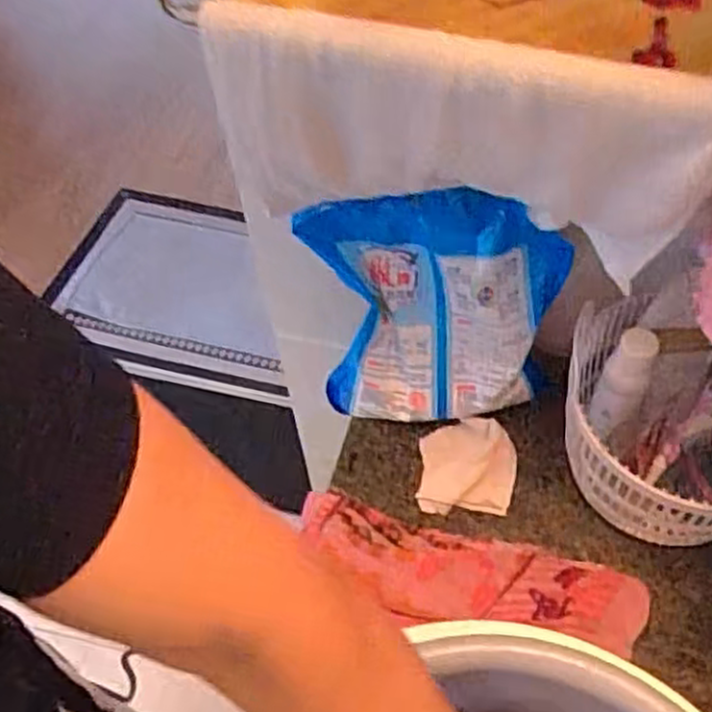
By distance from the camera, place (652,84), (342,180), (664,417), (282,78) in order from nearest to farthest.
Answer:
1. (652,84)
2. (282,78)
3. (342,180)
4. (664,417)

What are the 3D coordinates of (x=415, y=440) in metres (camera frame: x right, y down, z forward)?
(0.064, 0.087, 0.764)

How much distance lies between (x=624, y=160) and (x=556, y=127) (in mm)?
48

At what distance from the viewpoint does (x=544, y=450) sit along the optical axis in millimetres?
736

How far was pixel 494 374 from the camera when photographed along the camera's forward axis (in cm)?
71.2

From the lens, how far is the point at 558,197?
0.504 m

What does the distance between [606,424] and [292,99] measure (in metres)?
0.411

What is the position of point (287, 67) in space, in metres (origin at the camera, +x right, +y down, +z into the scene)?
(-0.038, -0.173, 0.462)

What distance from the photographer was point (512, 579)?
663mm

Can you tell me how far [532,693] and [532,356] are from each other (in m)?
0.405

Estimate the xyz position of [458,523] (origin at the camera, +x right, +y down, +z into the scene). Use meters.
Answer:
(0.102, 0.162, 0.717)

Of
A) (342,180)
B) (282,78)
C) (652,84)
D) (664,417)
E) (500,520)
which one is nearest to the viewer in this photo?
(652,84)

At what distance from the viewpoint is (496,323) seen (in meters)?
0.684

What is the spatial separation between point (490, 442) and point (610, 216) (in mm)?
311

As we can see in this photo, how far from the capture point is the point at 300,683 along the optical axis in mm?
301

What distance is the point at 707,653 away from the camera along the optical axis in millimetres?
627

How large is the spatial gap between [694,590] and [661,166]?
426mm

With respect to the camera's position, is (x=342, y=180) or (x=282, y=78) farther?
(x=342, y=180)

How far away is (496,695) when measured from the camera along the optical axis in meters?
0.485

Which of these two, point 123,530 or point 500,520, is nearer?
point 123,530

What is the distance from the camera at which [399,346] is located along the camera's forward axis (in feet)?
2.375

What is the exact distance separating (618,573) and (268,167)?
0.467m

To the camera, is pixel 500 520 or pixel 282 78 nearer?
pixel 282 78
